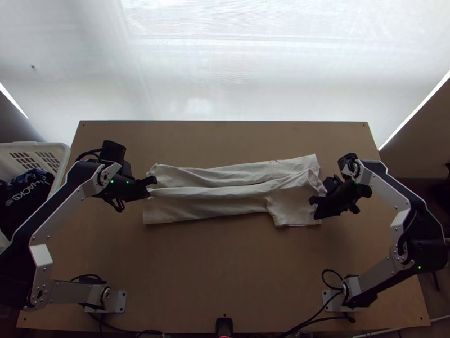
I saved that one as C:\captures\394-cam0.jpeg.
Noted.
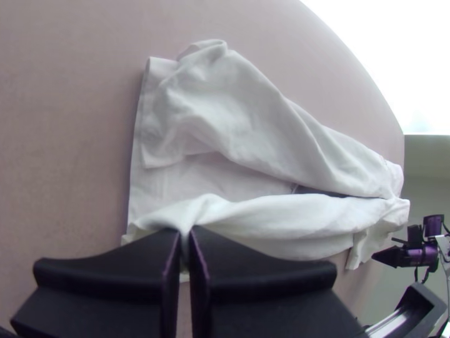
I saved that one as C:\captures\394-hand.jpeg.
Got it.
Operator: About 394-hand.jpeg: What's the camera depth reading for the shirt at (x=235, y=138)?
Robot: 18.1cm
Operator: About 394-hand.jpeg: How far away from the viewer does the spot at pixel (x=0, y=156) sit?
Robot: 10.6cm
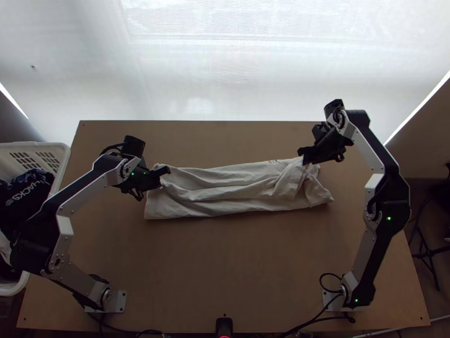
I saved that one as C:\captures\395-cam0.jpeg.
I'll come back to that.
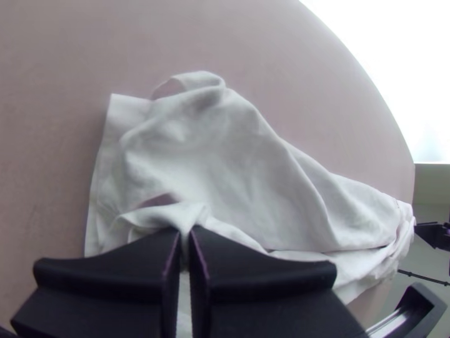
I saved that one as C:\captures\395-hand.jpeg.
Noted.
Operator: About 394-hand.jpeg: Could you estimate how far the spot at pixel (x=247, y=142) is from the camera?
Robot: 18.9cm
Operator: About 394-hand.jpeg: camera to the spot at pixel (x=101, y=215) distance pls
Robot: 15.6cm
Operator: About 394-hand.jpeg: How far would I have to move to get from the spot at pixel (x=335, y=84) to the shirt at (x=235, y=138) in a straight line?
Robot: 26.3cm
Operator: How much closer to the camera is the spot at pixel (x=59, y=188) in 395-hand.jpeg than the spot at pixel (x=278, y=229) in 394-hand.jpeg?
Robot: 7.0cm
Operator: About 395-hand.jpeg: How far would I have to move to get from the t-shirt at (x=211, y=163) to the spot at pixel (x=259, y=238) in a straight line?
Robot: 7.2cm
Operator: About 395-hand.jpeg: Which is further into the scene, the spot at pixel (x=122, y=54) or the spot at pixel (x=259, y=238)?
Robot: the spot at pixel (x=259, y=238)
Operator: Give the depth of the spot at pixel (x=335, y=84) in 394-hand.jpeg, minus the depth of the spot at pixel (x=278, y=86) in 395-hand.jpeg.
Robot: 12.4cm
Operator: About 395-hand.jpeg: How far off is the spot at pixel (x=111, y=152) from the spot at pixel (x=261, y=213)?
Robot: 11.5cm
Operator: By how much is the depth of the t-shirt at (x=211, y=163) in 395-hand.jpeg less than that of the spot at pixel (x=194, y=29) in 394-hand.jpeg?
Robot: 5.1cm
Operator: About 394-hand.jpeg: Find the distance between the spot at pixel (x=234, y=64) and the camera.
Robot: 16.2cm
